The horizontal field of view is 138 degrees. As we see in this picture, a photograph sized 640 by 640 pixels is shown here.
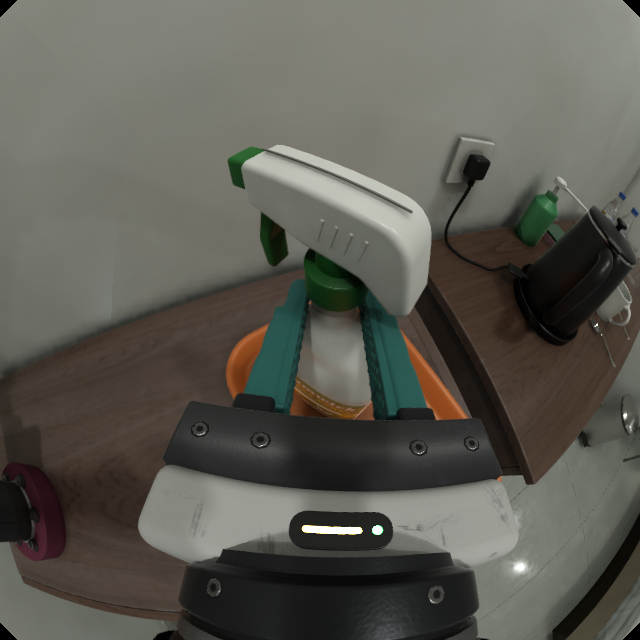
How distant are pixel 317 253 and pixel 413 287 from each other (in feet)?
0.139

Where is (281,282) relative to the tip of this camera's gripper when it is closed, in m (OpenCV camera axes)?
(-0.068, -0.040, 0.230)

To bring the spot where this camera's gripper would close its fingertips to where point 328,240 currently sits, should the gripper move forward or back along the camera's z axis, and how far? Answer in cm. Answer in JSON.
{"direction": "back", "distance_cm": 7.2}

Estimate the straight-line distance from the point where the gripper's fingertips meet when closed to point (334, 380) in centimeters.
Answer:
6.5

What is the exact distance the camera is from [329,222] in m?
0.087

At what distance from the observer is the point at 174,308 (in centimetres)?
36.9

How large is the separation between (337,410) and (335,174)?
208mm

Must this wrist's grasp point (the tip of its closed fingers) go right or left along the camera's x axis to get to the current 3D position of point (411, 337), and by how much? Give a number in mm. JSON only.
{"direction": "right", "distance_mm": 119}

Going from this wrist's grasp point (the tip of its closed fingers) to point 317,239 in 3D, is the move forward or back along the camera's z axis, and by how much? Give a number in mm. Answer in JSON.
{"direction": "back", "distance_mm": 70}

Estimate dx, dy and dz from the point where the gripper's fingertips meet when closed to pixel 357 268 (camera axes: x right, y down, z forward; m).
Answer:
(0.005, -0.003, -0.071)

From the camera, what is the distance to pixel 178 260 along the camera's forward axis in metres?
0.315

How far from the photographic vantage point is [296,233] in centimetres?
10.3

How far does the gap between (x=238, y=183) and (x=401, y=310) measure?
9.1 cm

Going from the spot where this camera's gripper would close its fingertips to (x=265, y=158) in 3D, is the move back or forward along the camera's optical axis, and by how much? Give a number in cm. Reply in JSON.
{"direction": "back", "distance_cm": 7.7}

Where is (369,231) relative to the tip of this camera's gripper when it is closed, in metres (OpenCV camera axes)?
(0.006, -0.011, -0.088)

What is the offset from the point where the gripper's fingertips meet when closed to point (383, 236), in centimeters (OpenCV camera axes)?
(1.0, -0.9, -9.0)

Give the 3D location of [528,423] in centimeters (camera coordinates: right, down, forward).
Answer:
(31.4, 15.6, 29.2)

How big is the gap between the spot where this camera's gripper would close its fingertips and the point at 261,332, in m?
0.182

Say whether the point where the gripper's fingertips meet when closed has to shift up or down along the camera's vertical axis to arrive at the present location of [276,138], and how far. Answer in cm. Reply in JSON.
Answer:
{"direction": "up", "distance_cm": 17.1}

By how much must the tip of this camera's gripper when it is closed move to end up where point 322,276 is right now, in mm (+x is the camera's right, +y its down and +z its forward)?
(-8, -2, -53)
